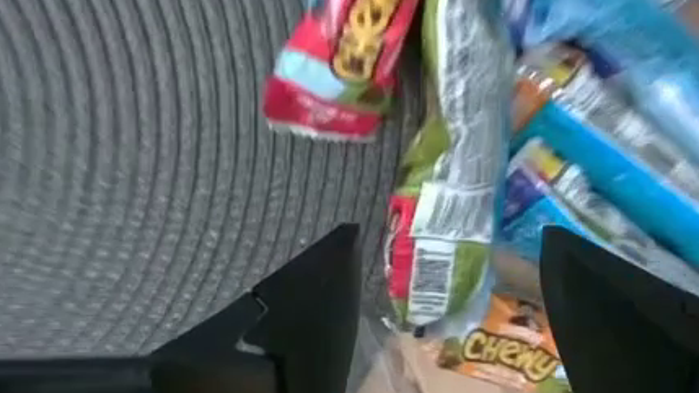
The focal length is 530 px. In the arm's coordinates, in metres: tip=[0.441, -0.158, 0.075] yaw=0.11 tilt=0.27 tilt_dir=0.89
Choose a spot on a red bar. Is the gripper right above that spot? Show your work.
Red bar: at (352, 20)
Where the gripper would land: (422, 212)
Gap right in the image ~ -0.017 m
Gap up in the image ~ 0.048 m
Image right, in the arm's axes = (cos(yaw), sin(yaw)) = (cos(0.11), sin(0.11)) = (0.994, 0.110)
Image up, in the arm's axes = (-sin(yaw), cos(yaw)) = (-0.110, 0.994)
Move = gap right * image right + gap up * image up = -0.017 * (0.994, 0.110) + 0.048 * (-0.110, 0.994) = (-0.022, 0.046) m
Goal = tip + move = (0.441, -0.158) + (-0.022, 0.046) = (0.419, -0.112) m
Distance to move = sqrt((-0.022)**2 + 0.046**2) = 0.051 m
Lined up (within 0.02 m)? 0.051 >= 0.02, so no
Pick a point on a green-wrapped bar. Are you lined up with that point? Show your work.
Green-wrapped bar: at (445, 167)
Where the gripper would land: (422, 212)
Gap right in the image ~ 0.006 m
Gap up in the image ~ 0.011 m
Image right, in the arm's axes = (cos(yaw), sin(yaw)) = (cos(0.11), sin(0.11)) = (0.994, 0.110)
Image up, in the arm's axes = (-sin(yaw), cos(yaw)) = (-0.110, 0.994)
Move = gap right * image right + gap up * image up = 0.006 * (0.994, 0.110) + 0.011 * (-0.110, 0.994) = (0.005, 0.012) m
Goal = tip + move = (0.441, -0.158) + (0.005, 0.012) = (0.446, -0.146) m
Distance to move = sqrt(0.005**2 + 0.012**2) = 0.013 m
Lined up (within 0.02 m)? 0.013 < 0.02, so yes
